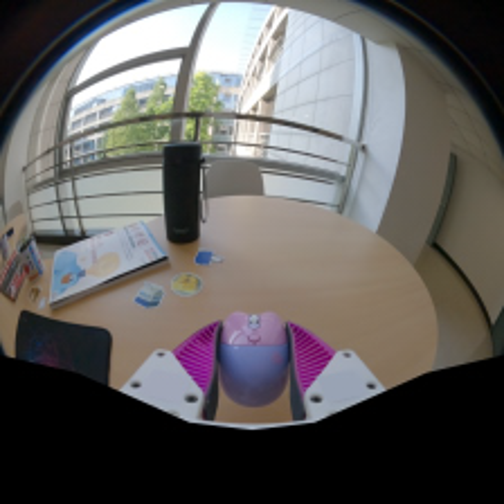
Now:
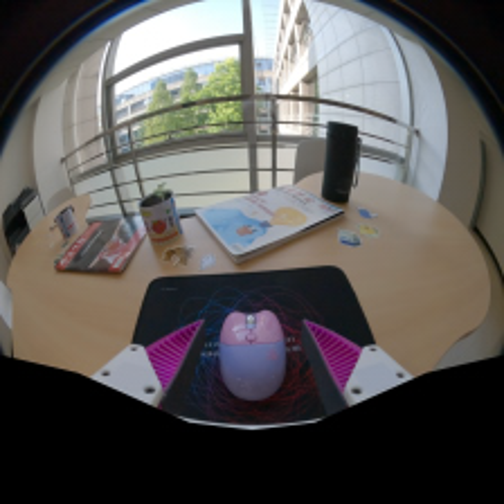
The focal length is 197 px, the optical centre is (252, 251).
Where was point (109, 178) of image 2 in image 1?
[54, 193]
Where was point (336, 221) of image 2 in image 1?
[153, 270]
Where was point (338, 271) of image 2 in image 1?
[107, 335]
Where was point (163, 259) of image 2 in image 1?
[28, 295]
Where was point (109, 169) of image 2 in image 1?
[54, 184]
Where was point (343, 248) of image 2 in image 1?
[132, 309]
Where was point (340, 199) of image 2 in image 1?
[182, 239]
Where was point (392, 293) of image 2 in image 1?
hidden
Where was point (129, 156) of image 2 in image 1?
[70, 172]
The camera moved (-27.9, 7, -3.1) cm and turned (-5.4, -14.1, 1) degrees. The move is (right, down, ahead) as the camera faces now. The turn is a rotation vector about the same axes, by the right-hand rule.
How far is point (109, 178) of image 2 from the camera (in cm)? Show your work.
Same point in image 1: (54, 193)
Lens distortion: too large to triangulate
Estimated depth ≈ 166.6 cm
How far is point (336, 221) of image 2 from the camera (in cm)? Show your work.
Same point in image 1: (153, 270)
Lens distortion: too large to triangulate
Estimated depth ≈ 39.9 cm
